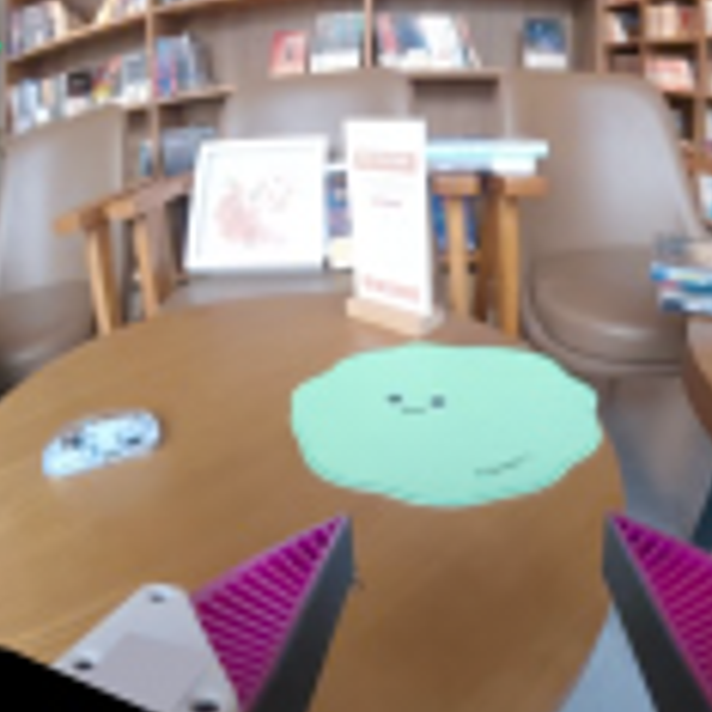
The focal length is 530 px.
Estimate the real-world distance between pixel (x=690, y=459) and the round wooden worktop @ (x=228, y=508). approximately 1.189 meters
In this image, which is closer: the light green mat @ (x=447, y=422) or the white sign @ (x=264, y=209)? the light green mat
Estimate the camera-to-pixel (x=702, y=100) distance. approximately 2.418 meters
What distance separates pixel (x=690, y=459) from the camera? approximately 1.112 meters
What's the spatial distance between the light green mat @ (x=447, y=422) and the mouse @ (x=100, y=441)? approximately 0.288 meters
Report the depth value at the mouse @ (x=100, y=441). approximately 0.401 meters
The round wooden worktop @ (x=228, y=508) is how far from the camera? approximately 0.353 meters
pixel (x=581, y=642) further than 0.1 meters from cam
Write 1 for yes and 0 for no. 1
